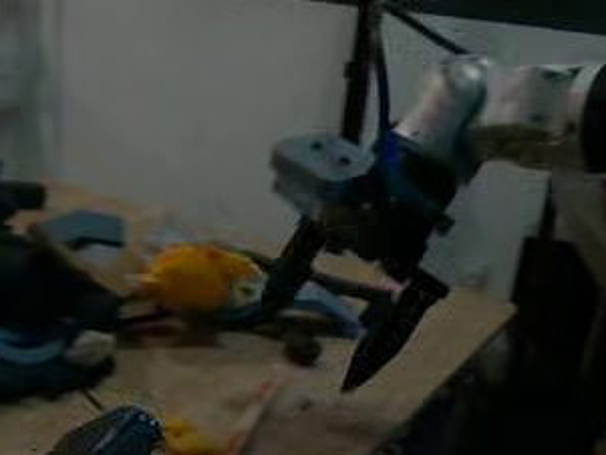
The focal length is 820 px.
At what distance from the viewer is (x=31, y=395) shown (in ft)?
1.545

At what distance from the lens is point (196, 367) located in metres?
0.530

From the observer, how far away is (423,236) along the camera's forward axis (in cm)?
46.6

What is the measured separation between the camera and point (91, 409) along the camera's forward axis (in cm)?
47.3

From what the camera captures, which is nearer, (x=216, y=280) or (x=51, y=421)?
(x=51, y=421)

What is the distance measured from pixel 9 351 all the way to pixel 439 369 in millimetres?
287

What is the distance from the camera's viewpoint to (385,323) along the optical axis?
47.8cm

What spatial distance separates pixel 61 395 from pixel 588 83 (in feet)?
1.130

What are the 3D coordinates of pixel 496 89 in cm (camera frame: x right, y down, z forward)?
(11.0, -7.8, 46.4)

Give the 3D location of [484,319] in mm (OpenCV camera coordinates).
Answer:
(153, 77, 672)

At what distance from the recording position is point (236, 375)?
0.524 m

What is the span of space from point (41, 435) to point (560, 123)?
1.058 feet

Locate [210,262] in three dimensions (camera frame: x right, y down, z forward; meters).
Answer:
(-0.070, 0.027, 0.623)

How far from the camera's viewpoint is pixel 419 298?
0.473 m

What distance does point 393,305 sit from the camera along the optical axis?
0.476 meters

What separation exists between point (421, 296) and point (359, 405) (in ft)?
0.272

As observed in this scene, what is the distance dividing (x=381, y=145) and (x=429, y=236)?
0.061 meters

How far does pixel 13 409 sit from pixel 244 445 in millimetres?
134

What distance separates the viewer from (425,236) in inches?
18.36
